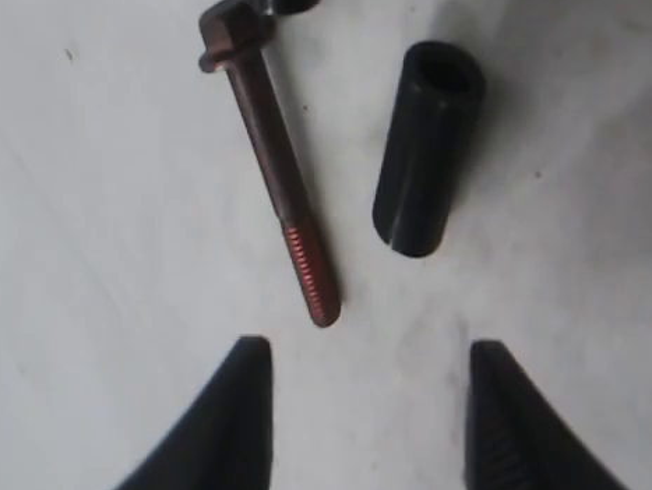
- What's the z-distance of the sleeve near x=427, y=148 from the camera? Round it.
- 12 cm
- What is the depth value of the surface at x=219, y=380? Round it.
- 11 cm
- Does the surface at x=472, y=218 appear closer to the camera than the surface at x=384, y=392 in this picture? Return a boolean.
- true
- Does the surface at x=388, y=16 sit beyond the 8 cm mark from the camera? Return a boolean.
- true
